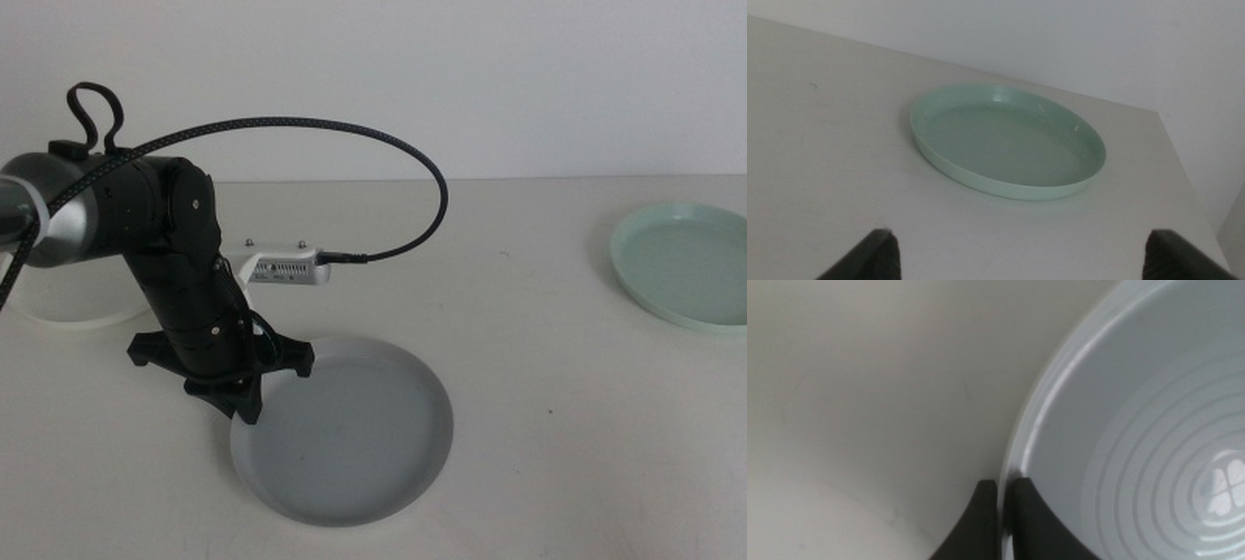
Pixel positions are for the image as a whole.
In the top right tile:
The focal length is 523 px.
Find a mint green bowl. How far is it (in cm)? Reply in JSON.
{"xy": [1007, 142], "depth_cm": 50.8}
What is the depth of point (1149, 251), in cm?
11.3
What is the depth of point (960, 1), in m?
0.619
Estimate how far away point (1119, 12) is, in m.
0.613
